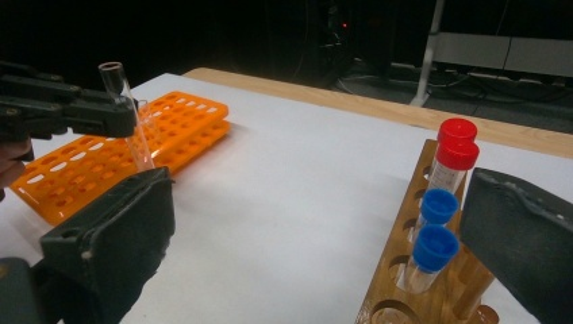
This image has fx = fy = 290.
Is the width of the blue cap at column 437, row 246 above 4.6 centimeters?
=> no
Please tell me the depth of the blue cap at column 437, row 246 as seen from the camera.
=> Roughly 12.7 centimeters.
